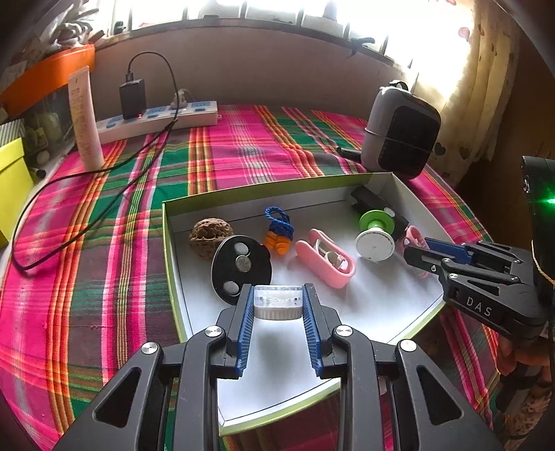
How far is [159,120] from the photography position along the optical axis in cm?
26.7

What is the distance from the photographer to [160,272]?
0.455 feet

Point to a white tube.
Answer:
[85, 117]

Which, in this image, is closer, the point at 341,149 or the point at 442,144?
the point at 341,149

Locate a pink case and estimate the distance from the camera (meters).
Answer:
(326, 258), 0.151 meters

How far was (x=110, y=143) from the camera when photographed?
25.2 cm

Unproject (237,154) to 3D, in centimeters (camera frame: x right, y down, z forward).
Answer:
(-5.0, -10.2, 25.2)

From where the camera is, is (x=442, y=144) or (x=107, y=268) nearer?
(x=107, y=268)

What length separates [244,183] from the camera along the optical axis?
21.6 cm

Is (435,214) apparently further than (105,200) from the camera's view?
Yes

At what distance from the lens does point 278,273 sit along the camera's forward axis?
6.05 inches

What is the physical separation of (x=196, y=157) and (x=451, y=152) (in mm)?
834

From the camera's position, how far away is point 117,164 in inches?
8.55

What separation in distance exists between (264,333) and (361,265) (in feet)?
0.321

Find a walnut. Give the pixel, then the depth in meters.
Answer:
(207, 236), 0.138 meters

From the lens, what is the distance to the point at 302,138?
0.317 meters

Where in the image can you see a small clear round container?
[277,301]

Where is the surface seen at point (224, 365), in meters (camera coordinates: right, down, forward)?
(-0.019, 0.047, 0.066)

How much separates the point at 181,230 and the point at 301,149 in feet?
0.677

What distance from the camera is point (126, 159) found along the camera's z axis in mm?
225

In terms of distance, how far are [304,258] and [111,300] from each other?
15.0 centimetres
